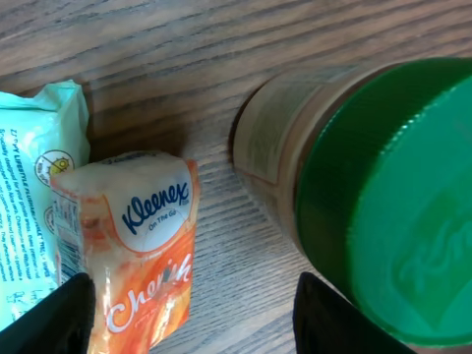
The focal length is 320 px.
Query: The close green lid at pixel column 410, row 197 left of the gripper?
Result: Nope.
